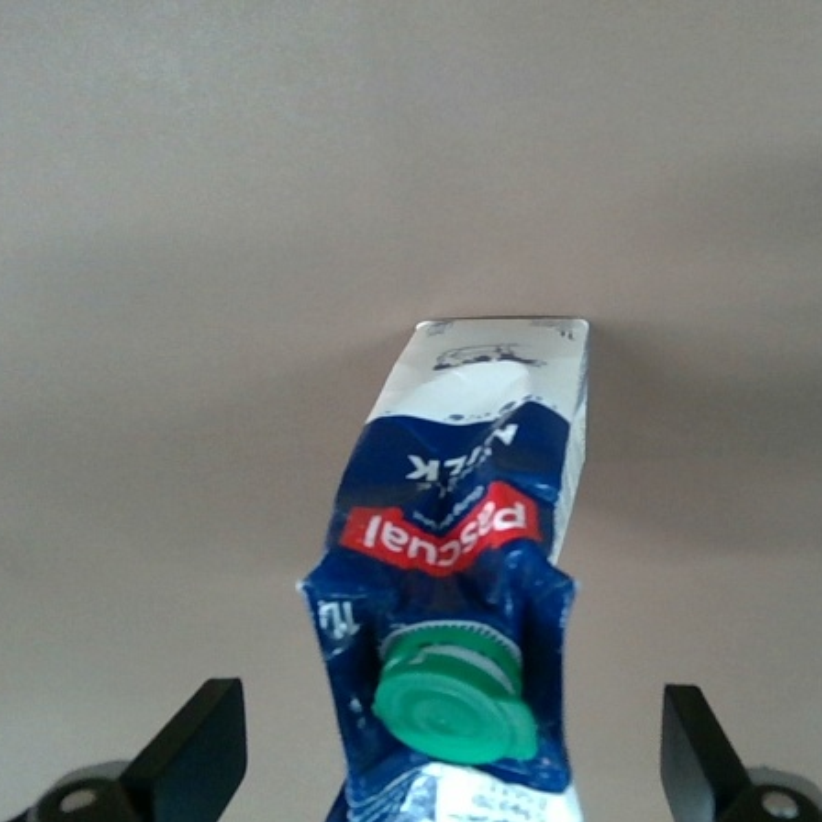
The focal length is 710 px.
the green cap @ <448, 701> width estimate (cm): 3
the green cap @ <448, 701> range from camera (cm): 14
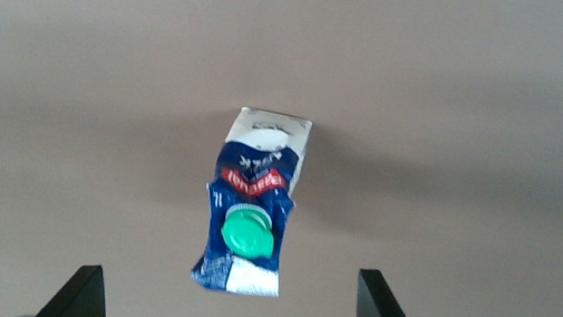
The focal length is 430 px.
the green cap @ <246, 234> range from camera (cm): 28
